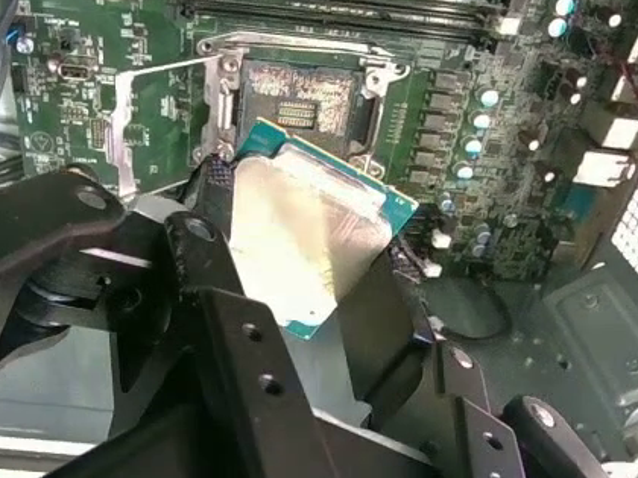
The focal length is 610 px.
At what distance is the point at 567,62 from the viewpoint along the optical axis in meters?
0.305

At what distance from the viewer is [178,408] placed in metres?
0.075

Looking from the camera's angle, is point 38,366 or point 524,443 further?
point 38,366

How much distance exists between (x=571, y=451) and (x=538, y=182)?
0.832 feet

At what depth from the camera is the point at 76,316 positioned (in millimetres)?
98

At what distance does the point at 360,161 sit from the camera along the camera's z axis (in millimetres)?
320

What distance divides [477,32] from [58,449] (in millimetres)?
256

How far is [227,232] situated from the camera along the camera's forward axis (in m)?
0.118

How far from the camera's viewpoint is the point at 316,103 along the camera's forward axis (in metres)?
0.303

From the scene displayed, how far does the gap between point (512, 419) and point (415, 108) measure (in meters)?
0.222

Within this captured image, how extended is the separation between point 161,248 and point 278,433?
5.0cm

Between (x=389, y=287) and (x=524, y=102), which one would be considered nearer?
(x=389, y=287)

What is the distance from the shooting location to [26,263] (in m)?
0.081

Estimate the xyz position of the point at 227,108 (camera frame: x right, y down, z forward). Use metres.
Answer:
(-0.046, -0.064, 0.298)

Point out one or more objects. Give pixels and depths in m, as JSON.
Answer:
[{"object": "cpu cover", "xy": [163, 122], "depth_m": 0.307}]

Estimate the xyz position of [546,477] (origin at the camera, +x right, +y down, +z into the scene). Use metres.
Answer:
(0.039, 0.041, 0.105)

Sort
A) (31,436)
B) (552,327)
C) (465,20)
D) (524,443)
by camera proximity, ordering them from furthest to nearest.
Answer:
(552,327) > (465,20) > (31,436) > (524,443)

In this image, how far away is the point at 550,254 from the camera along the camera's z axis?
340mm
